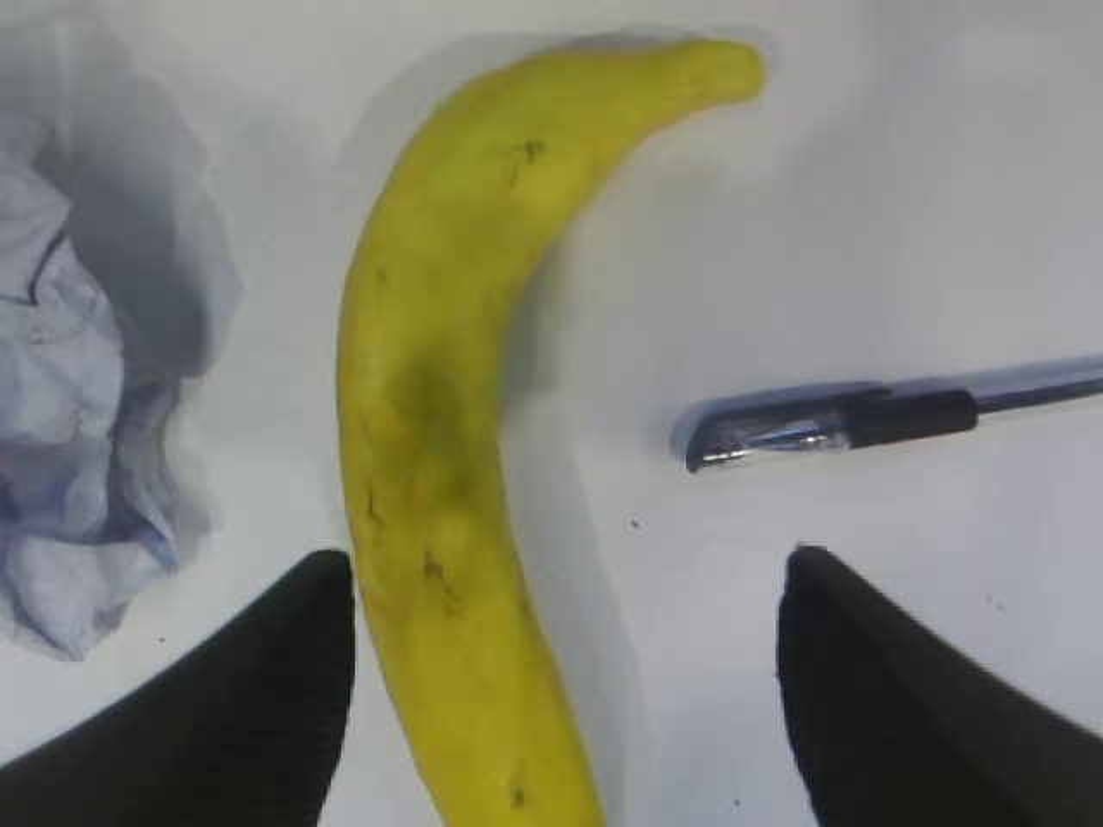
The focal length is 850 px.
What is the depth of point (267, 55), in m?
0.182
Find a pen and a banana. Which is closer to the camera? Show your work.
Pen: pixel (883, 414), depth ≈ 19.3 cm
Banana: pixel (485, 188), depth ≈ 15.4 cm
Compare the depths: 15.4 < 19.3
Closer: banana
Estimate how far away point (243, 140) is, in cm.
18.3
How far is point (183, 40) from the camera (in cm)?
18.0
